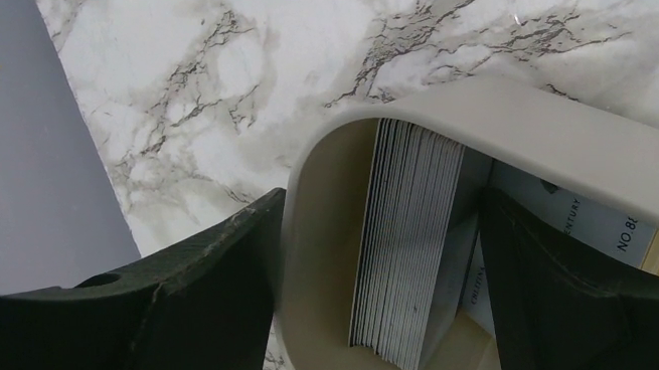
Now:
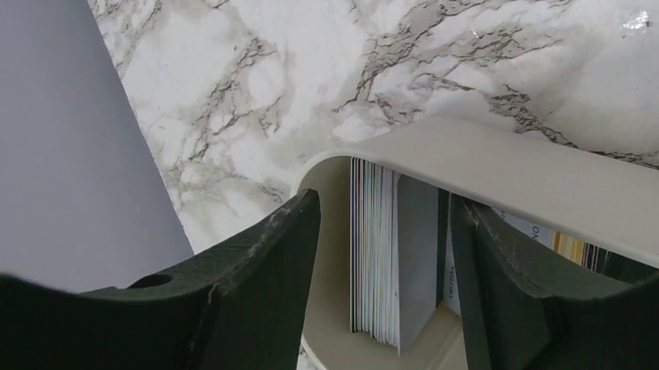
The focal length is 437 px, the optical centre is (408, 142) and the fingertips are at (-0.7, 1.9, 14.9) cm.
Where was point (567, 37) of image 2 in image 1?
[639, 29]
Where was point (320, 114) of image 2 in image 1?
[307, 108]
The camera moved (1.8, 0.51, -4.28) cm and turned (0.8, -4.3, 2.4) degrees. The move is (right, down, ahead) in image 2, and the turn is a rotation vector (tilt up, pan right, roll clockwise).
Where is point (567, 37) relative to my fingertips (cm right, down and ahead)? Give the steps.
Same point in image 1: (639, 29)
Lens distortion: small
Without the rotation = (639, 29) rotated by (-0.8, 4.3, -2.4) degrees = (677, 20)
Disparity in x = 677 - 567 = 110 px
Pixels from centre = 677 - 408 = 269 px
Depth = (focal length * move right - pixels from centre * move ahead) / disparity = (437 * 1.8 - 269 * (-4.28)) / 110 = (786.6 - (-1151.32)) / 110 = 1937.92 / 110 = 17.6 cm
Right of the camera = (x - centre x) * depth / focal length = (567 - 408) * 17.6 / 437 = 6.4 cm
Down from the camera = (y - centre y) * depth / focal length = (37 - 142) * 17.6 / 437 = -4.2 cm
From the fingertips = (right, down, depth) - fingertips = (6.4, -4.2, 17.6) - (-0.7, 1.9, 14.9) = (7.1, -6.1, 2.7) cm
Between the fingers? no
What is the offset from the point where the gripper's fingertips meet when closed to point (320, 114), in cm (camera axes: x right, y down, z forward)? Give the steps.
Same point in image 1: (307, 108)
Lens distortion: small
Without the rotation = (307, 108) rotated by (-0.8, 4.3, -2.4) degrees = (340, 118)
Disparity in x = 340 - 320 = 20 px
Pixels from centre = 340 - 408 = -68 px
Depth = (focal length * move right - pixels from centre * move ahead) / disparity = (437 * 1.8 - (-68) * (-4.28)) / 20 = (786.6 - 291.04) / 20 = 495.56 / 20 = 24.8 cm
Right of the camera = (x - centre x) * depth / focal length = (320 - 408) * 24.8 / 437 = -5.0 cm
Down from the camera = (y - centre y) * depth / focal length = (114 - 142) * 24.8 / 437 = -1.6 cm
From the fingertips = (right, down, depth) - fingertips = (-5.0, -1.6, 24.8) - (-0.7, 1.9, 14.9) = (-4.3, -3.5, 9.9) cm
Between the fingers? no
